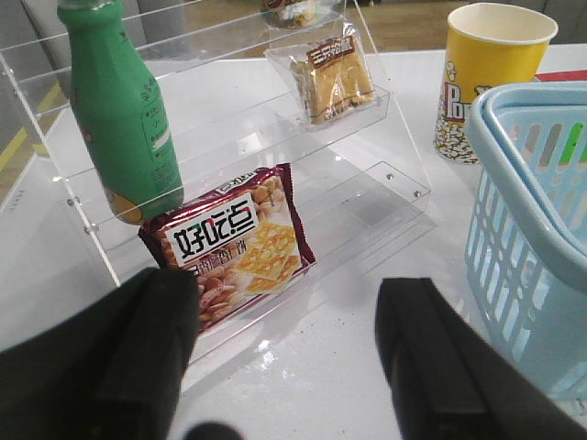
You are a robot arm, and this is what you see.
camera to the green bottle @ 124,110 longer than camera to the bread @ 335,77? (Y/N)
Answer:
N
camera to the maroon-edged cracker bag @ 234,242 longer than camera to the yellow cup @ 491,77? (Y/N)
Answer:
N
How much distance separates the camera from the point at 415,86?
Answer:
78.3 centimeters
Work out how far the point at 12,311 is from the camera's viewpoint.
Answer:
45.3 centimeters
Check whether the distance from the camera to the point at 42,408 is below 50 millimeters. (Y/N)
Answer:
N
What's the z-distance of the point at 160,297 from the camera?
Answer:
10.0 centimeters
